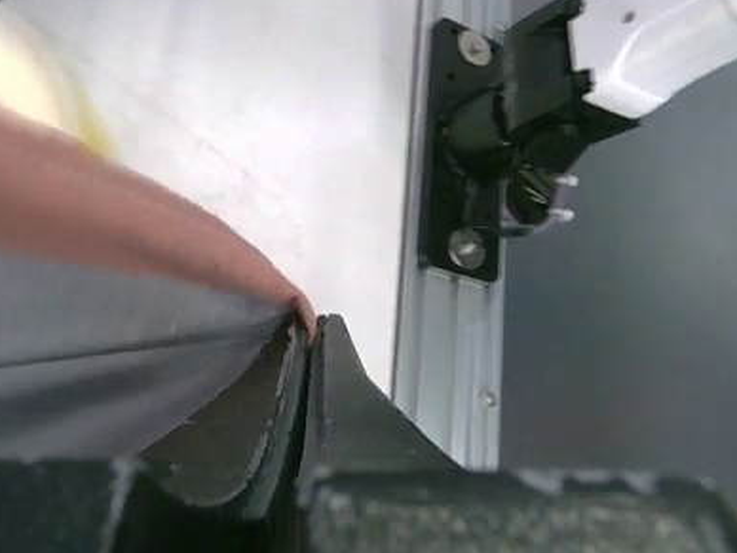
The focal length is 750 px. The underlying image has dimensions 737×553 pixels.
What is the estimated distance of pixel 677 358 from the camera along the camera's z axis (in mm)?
661

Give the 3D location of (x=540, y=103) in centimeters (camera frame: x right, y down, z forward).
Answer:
(10.1, -10.1, 43.5)

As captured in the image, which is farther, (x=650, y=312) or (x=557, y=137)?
(x=650, y=312)

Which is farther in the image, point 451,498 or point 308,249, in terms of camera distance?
point 308,249

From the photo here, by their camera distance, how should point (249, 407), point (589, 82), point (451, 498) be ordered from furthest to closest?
1. point (589, 82)
2. point (249, 407)
3. point (451, 498)

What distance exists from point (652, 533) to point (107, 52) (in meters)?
0.44

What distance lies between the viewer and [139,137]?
424 millimetres

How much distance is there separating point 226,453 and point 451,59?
1.709 feet

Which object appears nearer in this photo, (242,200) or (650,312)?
(242,200)

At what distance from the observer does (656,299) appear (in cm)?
66.5

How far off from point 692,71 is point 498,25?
260 millimetres

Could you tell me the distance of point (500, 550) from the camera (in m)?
0.03

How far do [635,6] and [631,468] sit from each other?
36.6 cm

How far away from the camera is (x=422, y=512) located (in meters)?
0.03

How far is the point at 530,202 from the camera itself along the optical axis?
0.56 m

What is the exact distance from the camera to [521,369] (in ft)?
1.82

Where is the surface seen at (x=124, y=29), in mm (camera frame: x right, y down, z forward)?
(-144, -145, 428)

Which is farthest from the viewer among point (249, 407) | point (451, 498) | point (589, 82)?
point (589, 82)

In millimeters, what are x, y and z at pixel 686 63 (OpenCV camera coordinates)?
(165, -109, 381)

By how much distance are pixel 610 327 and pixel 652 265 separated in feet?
0.30

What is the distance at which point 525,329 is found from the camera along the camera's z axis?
0.56 m

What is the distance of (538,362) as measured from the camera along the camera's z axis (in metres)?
0.56
